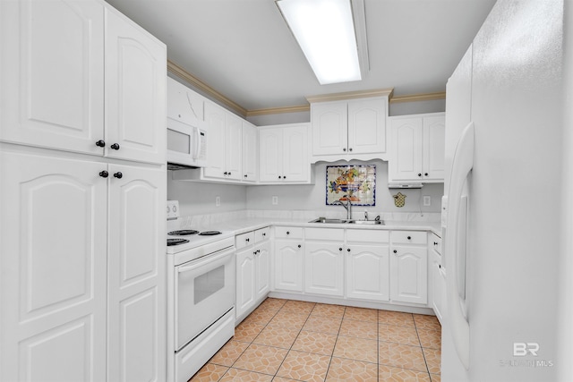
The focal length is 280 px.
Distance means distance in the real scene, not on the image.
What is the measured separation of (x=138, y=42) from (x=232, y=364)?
7.18ft

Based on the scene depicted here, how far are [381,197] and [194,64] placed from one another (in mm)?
2597

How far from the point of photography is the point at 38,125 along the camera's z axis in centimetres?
107

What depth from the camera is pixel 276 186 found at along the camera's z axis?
13.2 ft

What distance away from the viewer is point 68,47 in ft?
3.85

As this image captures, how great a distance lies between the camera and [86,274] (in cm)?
125

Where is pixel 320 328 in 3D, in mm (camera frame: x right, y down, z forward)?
(320, 1280, 2631)

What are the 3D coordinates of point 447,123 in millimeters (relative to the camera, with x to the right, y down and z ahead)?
(567, -237, 1000)

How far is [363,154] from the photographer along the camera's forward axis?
11.1 ft

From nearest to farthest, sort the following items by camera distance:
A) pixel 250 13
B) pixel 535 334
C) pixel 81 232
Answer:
pixel 535 334, pixel 81 232, pixel 250 13

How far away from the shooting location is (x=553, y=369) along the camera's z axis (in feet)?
1.16

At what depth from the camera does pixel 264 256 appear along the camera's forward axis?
10.5 ft

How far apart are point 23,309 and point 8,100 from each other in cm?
74

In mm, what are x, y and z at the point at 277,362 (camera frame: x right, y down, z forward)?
(-70, 1276, 2104)

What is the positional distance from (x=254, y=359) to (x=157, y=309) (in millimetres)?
910

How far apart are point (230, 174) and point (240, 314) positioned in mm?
1412

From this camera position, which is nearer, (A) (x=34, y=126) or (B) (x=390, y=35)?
(A) (x=34, y=126)

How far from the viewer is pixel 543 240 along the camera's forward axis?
0.38 meters

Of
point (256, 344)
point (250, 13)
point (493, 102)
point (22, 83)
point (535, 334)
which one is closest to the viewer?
point (535, 334)

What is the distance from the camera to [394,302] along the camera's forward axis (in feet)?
9.82

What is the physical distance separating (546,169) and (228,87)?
3216 millimetres

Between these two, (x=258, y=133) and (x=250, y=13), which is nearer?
(x=250, y=13)

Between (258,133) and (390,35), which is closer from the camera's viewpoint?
(390,35)
